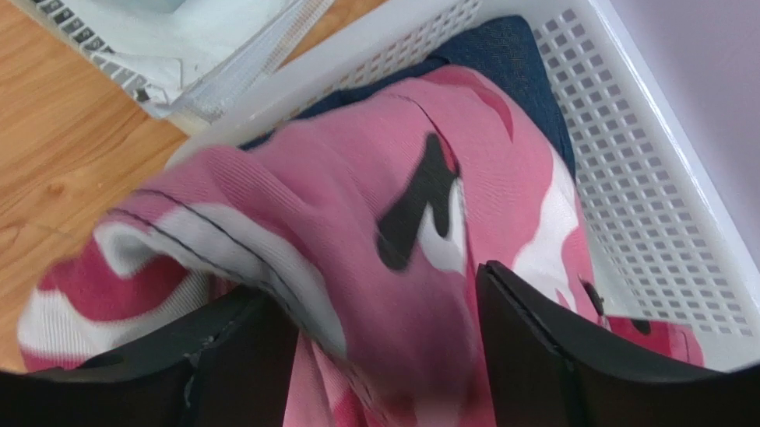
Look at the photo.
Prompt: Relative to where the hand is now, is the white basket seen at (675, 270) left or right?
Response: Right, no doubt.

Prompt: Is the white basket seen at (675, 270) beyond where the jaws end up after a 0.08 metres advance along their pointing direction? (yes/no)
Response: yes

